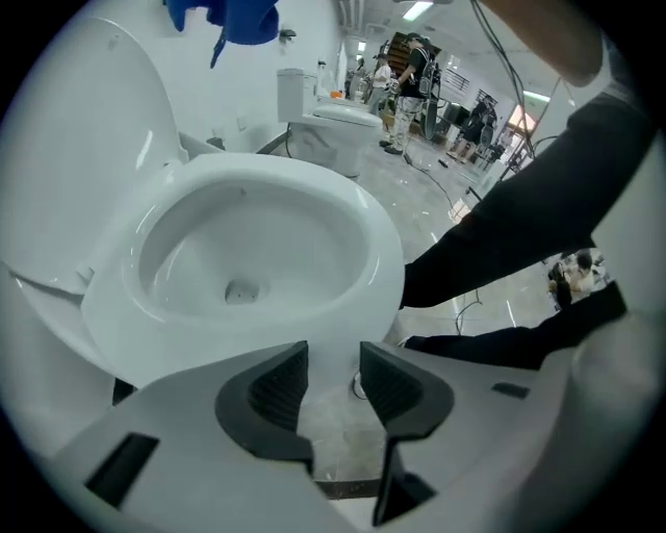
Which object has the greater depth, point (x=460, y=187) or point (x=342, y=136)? point (x=460, y=187)
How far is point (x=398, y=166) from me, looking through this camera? 1.39 m
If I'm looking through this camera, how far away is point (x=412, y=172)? 1.38 m
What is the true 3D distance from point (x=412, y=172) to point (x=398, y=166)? 0.16 m
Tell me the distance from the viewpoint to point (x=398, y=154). 1.59 m
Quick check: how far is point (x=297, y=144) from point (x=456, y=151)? 3.50 m
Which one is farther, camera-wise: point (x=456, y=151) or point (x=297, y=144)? point (x=456, y=151)
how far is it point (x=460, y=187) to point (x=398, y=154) 0.86 m
